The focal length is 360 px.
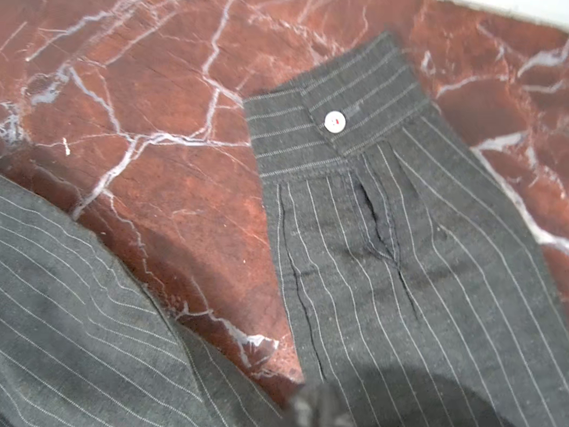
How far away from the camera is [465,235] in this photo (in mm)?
185

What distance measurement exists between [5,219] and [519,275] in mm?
314

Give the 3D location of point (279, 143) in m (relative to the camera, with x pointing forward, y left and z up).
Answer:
(0.219, 0.002, 0.040)

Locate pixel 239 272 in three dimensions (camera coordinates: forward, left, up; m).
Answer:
(0.224, 0.026, -0.033)

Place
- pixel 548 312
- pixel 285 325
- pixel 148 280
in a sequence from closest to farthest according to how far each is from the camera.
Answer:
1. pixel 548 312
2. pixel 285 325
3. pixel 148 280

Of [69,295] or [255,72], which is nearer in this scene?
[255,72]

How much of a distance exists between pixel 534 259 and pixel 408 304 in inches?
2.66

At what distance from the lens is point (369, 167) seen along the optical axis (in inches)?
8.00

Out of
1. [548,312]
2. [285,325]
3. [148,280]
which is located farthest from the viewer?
[148,280]

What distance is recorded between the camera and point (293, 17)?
0.23 m

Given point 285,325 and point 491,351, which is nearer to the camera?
point 491,351

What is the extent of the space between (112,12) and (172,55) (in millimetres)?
58

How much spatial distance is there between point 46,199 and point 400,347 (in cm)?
24.3

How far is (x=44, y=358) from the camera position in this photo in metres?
0.25

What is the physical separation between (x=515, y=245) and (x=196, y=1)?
0.788 feet

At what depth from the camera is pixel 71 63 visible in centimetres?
26.2

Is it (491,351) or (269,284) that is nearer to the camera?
(491,351)

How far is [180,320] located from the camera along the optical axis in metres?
0.23

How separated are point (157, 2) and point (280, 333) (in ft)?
0.72

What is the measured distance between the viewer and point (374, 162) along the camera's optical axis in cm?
20.3

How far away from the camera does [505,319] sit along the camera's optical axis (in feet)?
0.58

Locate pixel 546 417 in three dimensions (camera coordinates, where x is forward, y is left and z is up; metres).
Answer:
(0.171, -0.127, -0.092)

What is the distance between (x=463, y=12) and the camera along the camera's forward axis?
20.1 cm
